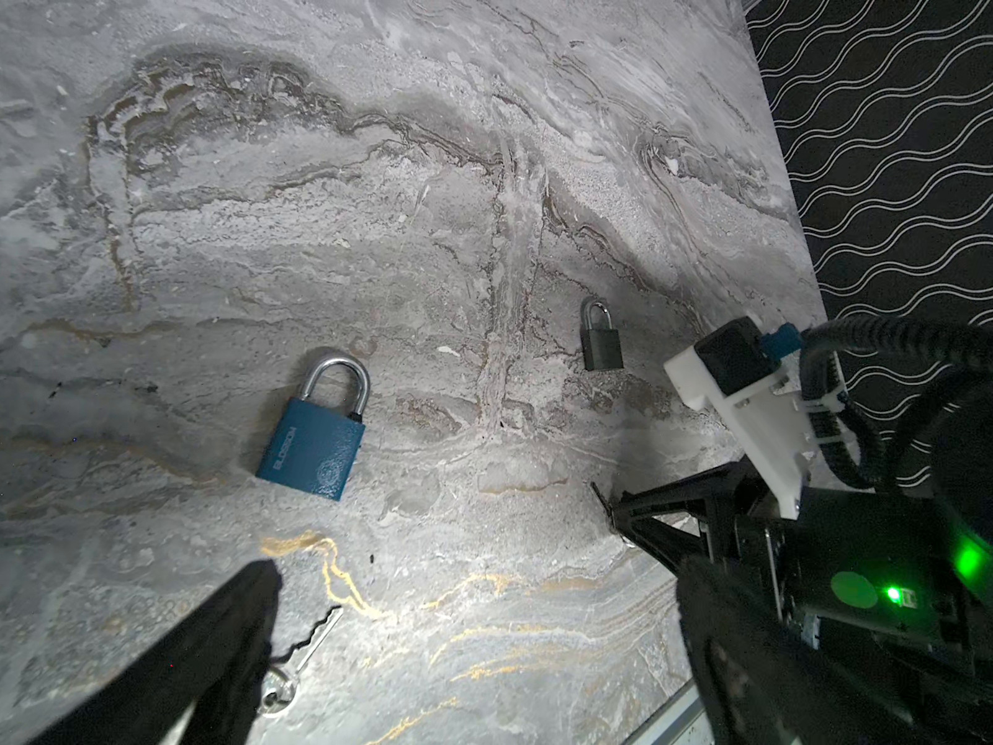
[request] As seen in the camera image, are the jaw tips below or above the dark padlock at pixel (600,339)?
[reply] Below.
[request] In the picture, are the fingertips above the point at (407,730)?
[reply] Yes.
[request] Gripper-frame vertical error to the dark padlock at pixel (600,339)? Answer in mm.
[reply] 44 down
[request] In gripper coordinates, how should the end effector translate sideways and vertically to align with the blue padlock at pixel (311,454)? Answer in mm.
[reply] 73 to the left / 34 down
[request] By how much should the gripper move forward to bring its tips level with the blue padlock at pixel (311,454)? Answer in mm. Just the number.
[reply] 85
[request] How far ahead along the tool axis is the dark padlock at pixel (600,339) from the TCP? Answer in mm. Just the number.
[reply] 214
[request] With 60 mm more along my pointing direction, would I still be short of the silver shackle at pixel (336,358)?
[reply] Yes.
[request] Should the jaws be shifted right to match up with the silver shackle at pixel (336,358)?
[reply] No.
